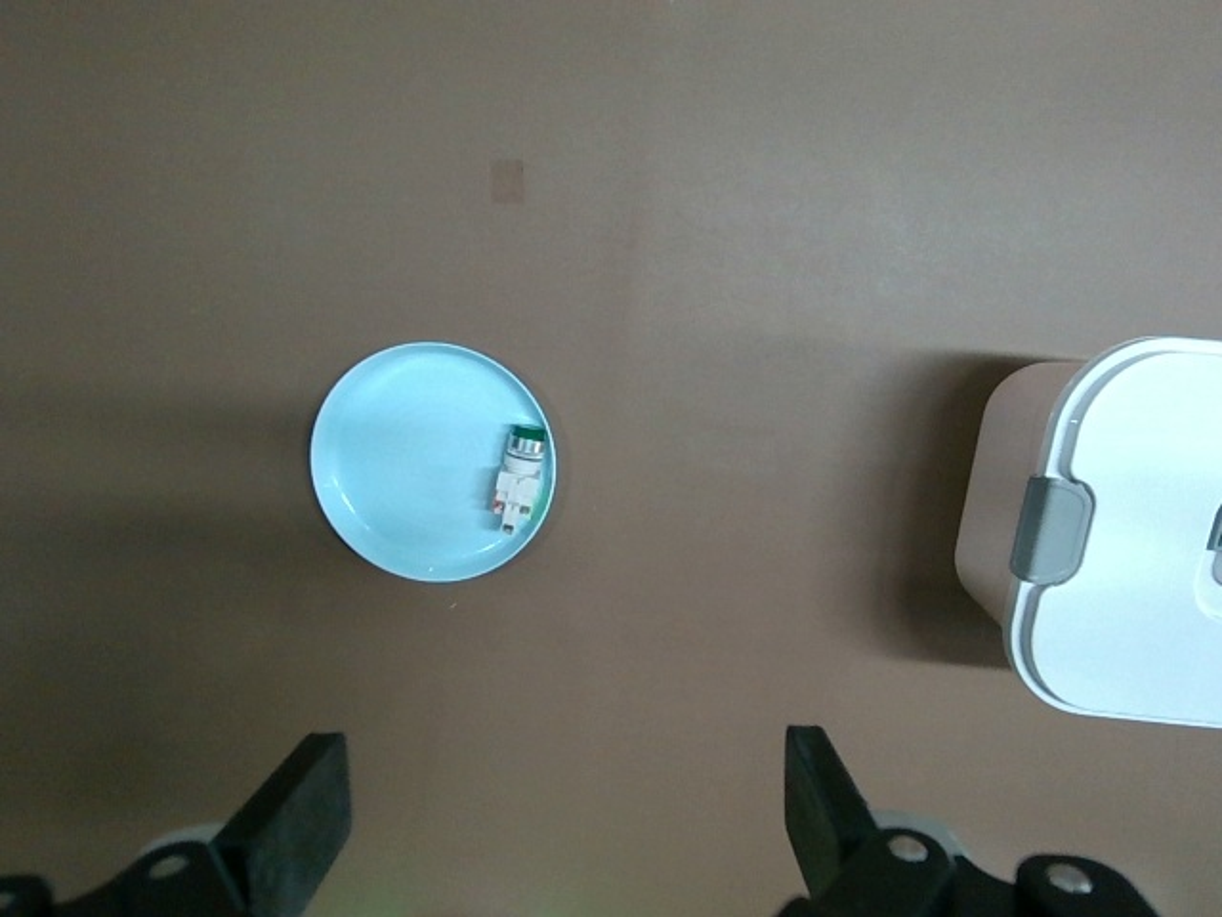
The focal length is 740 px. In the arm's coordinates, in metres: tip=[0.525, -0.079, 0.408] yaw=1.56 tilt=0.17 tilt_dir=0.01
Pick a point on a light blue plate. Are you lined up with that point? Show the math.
Light blue plate: at (413, 425)
Spot straight below the gripper: (601, 409)
Offset right in the picture ≈ -0.145 m
Offset up in the picture ≈ -0.007 m
Picture right, in the arm's axes = (cos(yaw), sin(yaw)) = (cos(1.56), sin(1.56)) = (0.011, 1.000)
Picture up, in the arm's axes = (-sin(yaw), cos(yaw)) = (-1.000, 0.011)
Move = offset right × picture right + offset up × picture up = -0.145 × (0.011, 1.000) + (-0.007) × (-1.000, 0.011) = (0.005, -0.145) m
Goal = tip + move = (0.525, -0.079) + (0.005, -0.145) = (0.530, -0.224) m
Length of the move = √(0.005² + (-0.145)²) = 0.145 m
Lined up (within 0.02 m)? 0.145 ≥ 0.02, so no
